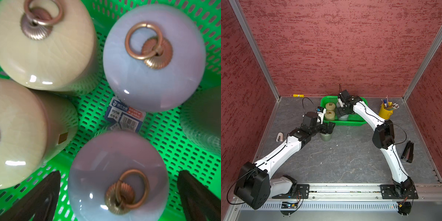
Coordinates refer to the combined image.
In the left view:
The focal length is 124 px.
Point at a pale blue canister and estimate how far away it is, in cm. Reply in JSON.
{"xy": [105, 153], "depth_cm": 9.2}
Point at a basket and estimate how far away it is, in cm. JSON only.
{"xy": [191, 153], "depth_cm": 18.2}
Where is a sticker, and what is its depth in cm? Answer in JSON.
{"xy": [123, 114], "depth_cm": 18.2}
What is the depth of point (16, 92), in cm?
9.2
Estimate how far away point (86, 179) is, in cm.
9.1
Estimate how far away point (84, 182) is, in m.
0.091
